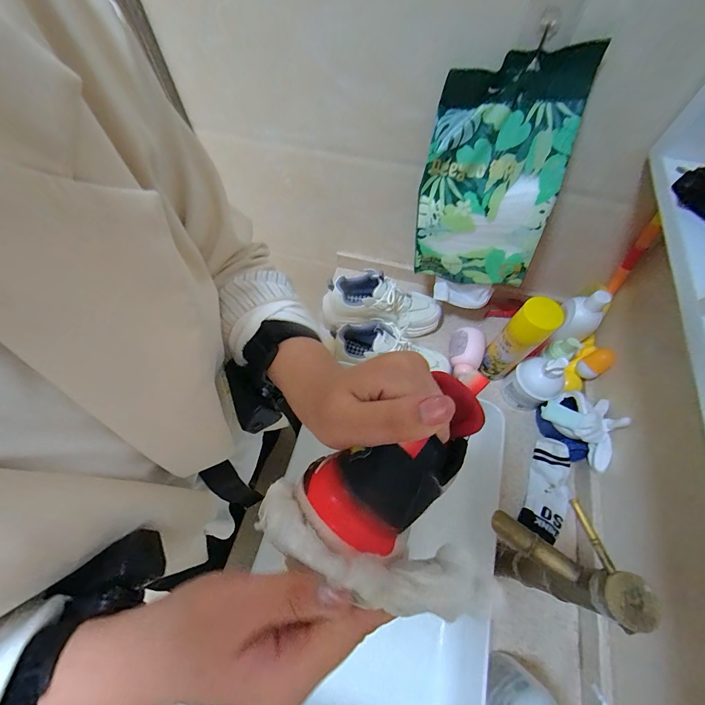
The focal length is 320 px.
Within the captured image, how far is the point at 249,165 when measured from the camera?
644 mm

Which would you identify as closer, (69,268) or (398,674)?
(69,268)

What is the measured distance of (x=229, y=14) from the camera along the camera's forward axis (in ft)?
1.524

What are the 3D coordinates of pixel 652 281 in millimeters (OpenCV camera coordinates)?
(510, -121, 550)

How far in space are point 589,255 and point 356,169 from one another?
1.503 ft

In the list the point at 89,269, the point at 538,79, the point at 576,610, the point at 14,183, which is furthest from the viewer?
the point at 576,610

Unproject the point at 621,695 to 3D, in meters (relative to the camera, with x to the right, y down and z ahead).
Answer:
(0.367, 0.468, 0.441)

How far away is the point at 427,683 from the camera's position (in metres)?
0.446

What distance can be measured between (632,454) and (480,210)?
46.2 centimetres

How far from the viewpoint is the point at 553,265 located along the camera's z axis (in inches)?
25.24

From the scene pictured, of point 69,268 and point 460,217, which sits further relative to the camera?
point 460,217

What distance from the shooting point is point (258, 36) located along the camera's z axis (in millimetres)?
478

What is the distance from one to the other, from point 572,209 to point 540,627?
688 mm

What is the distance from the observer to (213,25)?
1.564 feet

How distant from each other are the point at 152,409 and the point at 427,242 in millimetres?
517

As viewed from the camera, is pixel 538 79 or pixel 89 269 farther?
pixel 538 79

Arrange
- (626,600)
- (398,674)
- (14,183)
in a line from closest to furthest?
(14,183), (626,600), (398,674)

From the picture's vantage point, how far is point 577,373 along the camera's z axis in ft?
2.074

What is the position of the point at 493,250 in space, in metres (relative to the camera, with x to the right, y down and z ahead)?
(0.240, -0.174, 0.549)

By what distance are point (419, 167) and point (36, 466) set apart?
0.619 metres

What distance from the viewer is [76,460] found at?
0.179 metres

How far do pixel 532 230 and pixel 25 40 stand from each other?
55.8 cm

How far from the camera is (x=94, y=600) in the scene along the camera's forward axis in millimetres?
201
